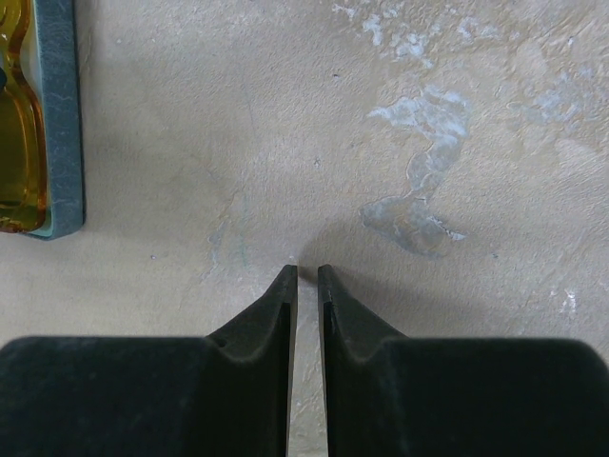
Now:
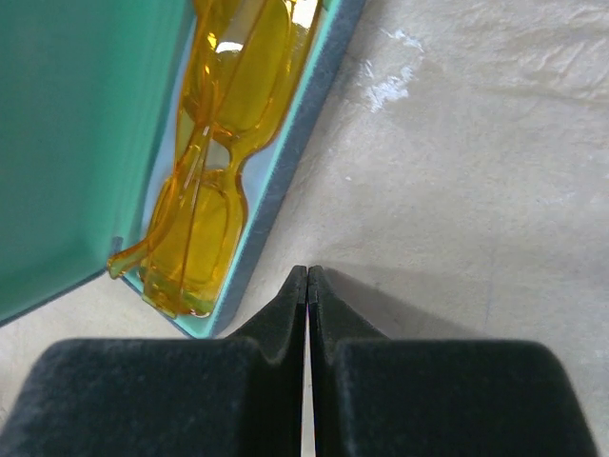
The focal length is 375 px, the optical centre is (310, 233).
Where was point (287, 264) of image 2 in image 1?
[100, 143]
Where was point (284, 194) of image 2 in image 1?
[77, 78]
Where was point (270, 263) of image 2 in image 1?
[86, 150]
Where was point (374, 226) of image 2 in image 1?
[150, 75]
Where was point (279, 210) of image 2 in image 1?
[77, 95]
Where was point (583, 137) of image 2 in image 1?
out of view
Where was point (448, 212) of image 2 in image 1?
[196, 38]
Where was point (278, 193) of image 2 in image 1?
[63, 71]
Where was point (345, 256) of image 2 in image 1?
[139, 114]
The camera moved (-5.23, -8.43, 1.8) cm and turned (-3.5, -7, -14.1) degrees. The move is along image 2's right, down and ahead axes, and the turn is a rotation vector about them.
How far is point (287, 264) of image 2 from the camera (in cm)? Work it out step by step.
Match in image 1: (100, 143)
Lens distortion: small
Corrected for the turn = (100, 143) rotated by (3.5, 7, 14.1) degrees = (182, 83)
Parallax in y = 83 - 264 = -181 px
Pixels from centre = 83 - 233 = -150 px
Depth = (focal length · move down - pixels from centre · move ahead) / parallax = (375 · (-8.43) - (-150) · 1.8) / (-181) = (-3161.25 - (-270)) / (-181) = -2891.25 / (-181) = 16.0 cm
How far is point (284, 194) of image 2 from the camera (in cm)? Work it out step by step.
Match in image 1: (77, 78)
Lens distortion: small
Corrected for the turn = (77, 78) rotated by (3.5, 7, 14.1) degrees = (175, 15)
Parallax in y = 15 - 194 = -179 px
Pixels from centre = 15 - 233 = -218 px
Depth = (focal length · move down - pixels from centre · move ahead) / parallax = (375 · (-8.43) - (-218) · 1.8) / (-179) = (-3161.25 - (-392.4)) / (-179) = -2768.85 / (-179) = 15.5 cm
